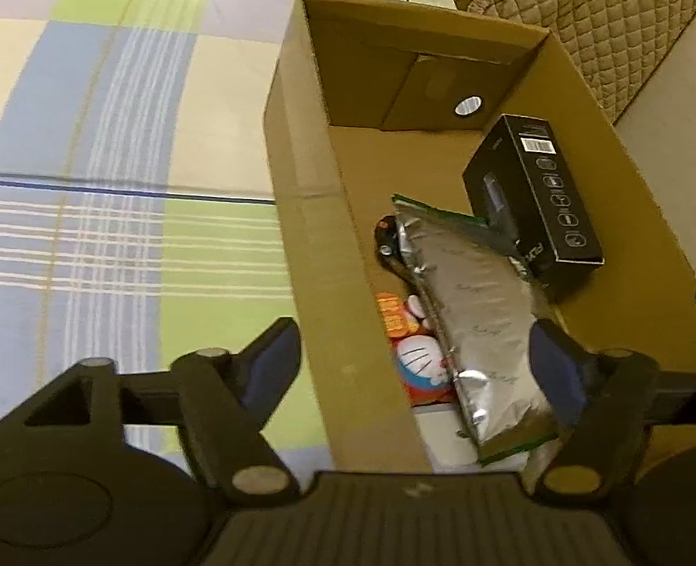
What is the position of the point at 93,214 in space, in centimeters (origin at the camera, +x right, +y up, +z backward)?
(-17.6, 4.1, -33.5)

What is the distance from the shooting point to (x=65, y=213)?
0.327 m

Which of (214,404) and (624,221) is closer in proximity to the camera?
(214,404)

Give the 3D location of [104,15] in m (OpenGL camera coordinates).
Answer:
(-0.232, 0.231, -0.406)

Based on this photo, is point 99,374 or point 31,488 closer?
point 31,488

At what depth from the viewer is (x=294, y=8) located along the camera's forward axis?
303 millimetres

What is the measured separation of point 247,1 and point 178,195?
236 millimetres

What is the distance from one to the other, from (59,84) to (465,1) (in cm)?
56.0

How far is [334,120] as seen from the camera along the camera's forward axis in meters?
0.420

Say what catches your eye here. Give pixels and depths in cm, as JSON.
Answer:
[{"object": "checked cloth", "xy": [41, 146], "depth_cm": 33.9}, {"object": "black product box", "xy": [539, 188], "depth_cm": 34.9}, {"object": "silver foil pouch", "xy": [476, 311], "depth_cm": 30.9}, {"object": "open cardboard box", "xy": [289, 146], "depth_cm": 32.3}]

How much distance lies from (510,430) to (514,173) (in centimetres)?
18.6

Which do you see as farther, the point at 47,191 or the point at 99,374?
the point at 47,191

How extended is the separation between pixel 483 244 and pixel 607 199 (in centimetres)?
10.0

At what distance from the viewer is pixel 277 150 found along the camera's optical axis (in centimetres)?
36.1

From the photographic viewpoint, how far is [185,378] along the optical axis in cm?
9.5

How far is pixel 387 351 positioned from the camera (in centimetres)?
20.7

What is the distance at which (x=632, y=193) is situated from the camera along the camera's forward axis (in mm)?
322

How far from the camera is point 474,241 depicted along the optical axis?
1.135ft
